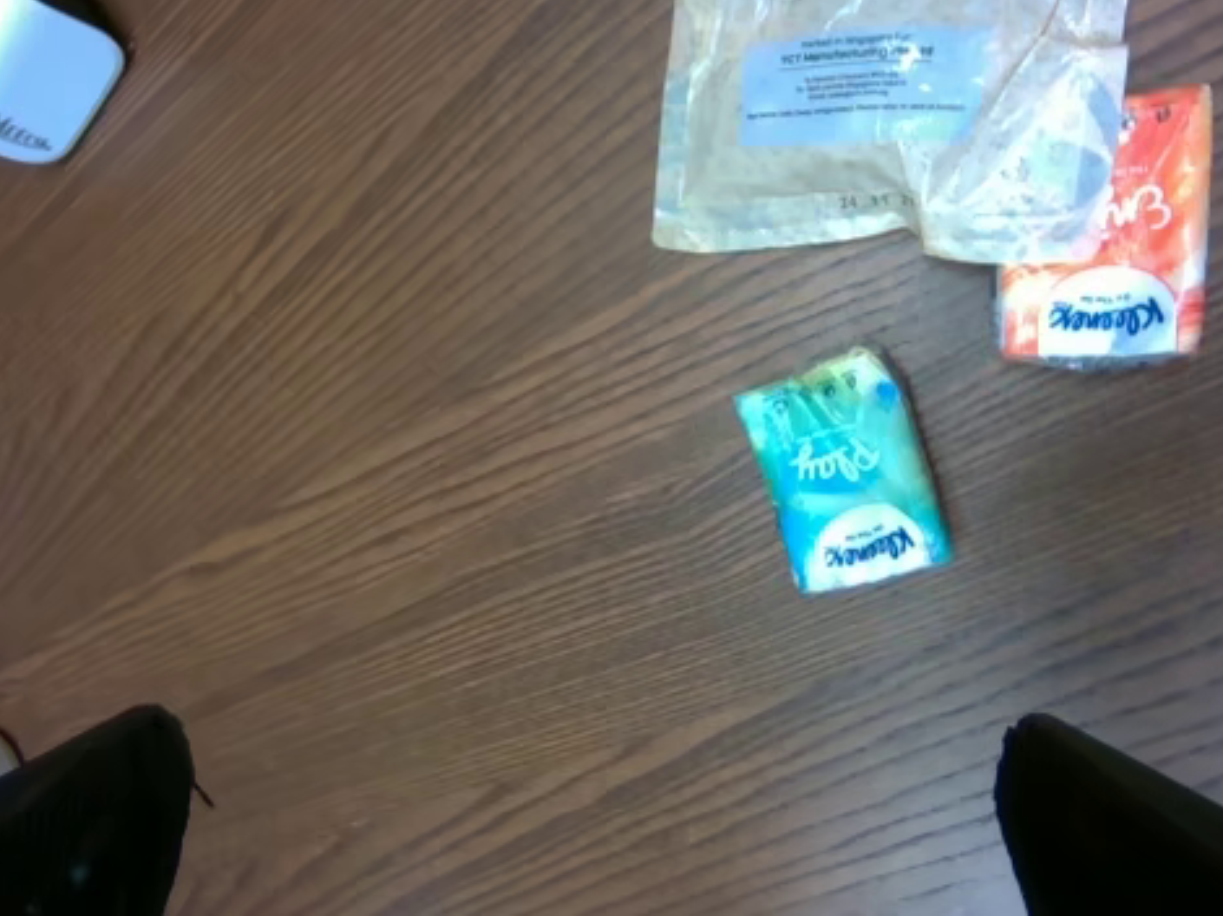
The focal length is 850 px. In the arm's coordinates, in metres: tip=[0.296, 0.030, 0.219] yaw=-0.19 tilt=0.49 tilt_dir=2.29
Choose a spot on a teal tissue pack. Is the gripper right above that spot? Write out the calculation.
Teal tissue pack: pixel (828, 420)
Where the gripper would land: (833, 479)
Gap right in the image ≈ -0.003 m
Gap up in the image ≈ 0.019 m
Image right, in the arm's axes = (cos(yaw), sin(yaw)) = (cos(-0.19), sin(-0.19)) = (0.982, -0.189)
Image up, in the arm's axes = (-sin(yaw), cos(yaw)) = (0.189, 0.982)
Move = gap right * image right + gap up * image up = -0.003 * (0.982, -0.189) + 0.019 * (0.189, 0.982) = (0.001, 0.019) m
New position = tip + move = (0.296, 0.030) + (0.001, 0.019) = (0.297, 0.049) m
Distance to move = sqrt(0.001^2 + 0.019^2) = 0.019 m
Lined up (within 0.02 m)? 0.019 < 0.02, so yes
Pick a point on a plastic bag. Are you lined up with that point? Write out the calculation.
Plastic bag: pixel (893, 105)
Where the gripper would land: (833, 479)
Gap right in the image ≈ 0.013 m
Gap up in the image ≈ 0.114 m
Image right, in the arm's axes = (cos(yaw), sin(yaw)) = (cos(-0.19), sin(-0.19)) = (0.982, -0.189)
Image up, in the arm's axes = (-sin(yaw), cos(yaw)) = (0.189, 0.982)
Move = gap right * image right + gap up * image up = 0.013 * (0.982, -0.189) + 0.114 * (0.189, 0.982) = (0.034, 0.109) m
New position = tip + move = (0.296, 0.030) + (0.034, 0.109) = (0.330, 0.139) m
Distance to move = sqrt(0.034^2 + 0.109^2) = 0.114 m
Lined up (within 0.02 m)? 0.114 >= 0.02, so no
